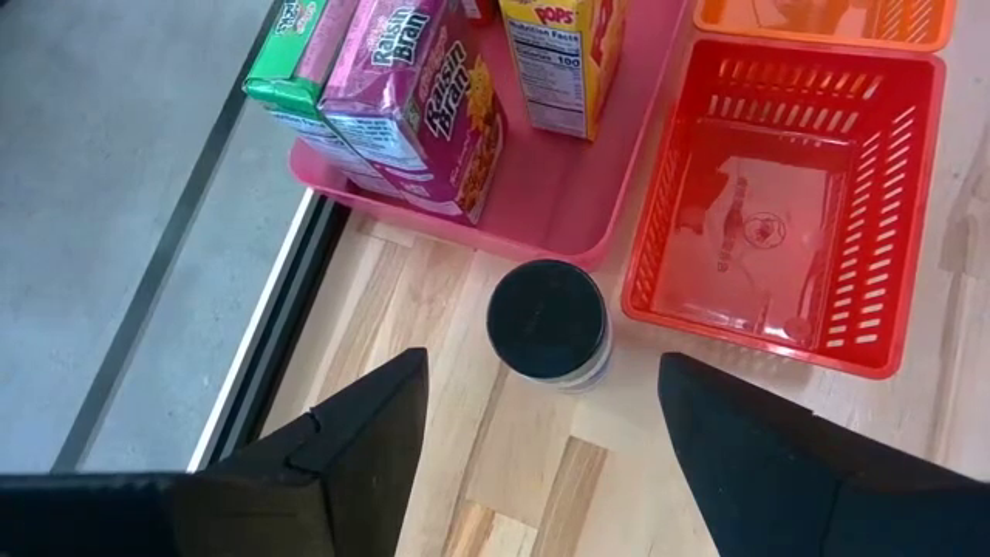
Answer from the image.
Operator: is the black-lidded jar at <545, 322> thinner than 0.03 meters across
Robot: No
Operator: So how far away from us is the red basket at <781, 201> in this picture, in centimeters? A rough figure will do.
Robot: Approx. 28 centimeters
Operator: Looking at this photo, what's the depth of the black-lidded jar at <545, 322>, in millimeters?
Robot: Approx. 182 millimeters
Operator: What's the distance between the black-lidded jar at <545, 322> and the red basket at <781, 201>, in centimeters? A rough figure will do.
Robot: Approx. 18 centimeters
